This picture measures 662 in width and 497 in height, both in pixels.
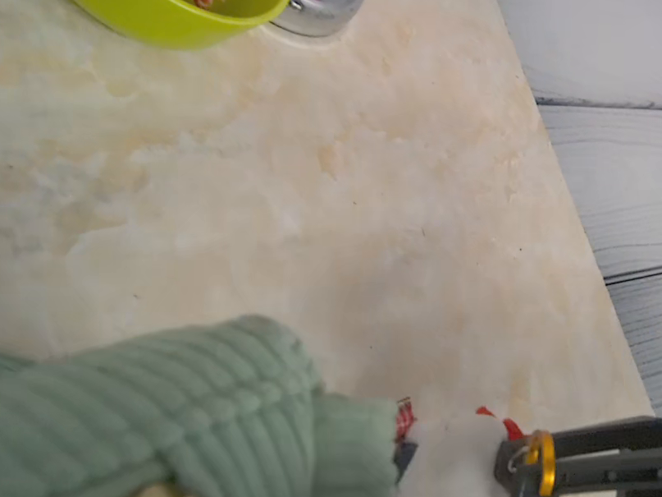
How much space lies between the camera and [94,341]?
20.9 centimetres

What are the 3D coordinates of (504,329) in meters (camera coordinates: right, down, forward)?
(0.129, 0.056, 0.388)

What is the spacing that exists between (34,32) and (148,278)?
9.6 centimetres

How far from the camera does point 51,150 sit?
8.74 inches

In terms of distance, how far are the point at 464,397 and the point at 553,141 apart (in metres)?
0.387

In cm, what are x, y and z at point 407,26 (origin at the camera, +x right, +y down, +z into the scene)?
(6.4, -16.3, 43.3)

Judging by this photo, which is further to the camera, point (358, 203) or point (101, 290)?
point (358, 203)

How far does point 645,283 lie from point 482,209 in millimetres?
281

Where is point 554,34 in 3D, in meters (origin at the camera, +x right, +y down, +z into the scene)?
(0.258, -0.228, 0.592)

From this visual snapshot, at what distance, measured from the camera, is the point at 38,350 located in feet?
0.649

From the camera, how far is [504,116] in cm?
50.9

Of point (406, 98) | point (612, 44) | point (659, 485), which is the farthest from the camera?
point (612, 44)

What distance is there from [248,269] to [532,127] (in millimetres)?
404

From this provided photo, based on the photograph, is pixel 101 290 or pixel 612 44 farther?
pixel 612 44

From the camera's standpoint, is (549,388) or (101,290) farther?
(549,388)

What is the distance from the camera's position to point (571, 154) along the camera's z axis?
1.961 feet

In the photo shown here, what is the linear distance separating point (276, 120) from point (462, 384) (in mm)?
183

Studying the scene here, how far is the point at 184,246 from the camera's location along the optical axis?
24.4 centimetres

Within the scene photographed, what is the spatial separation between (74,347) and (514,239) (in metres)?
0.343

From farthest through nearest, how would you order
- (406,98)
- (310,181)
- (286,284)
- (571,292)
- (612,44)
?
(612,44), (571,292), (406,98), (310,181), (286,284)

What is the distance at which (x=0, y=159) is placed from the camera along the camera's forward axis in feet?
0.691

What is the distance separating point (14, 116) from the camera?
8.60 inches

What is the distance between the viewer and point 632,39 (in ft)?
1.779
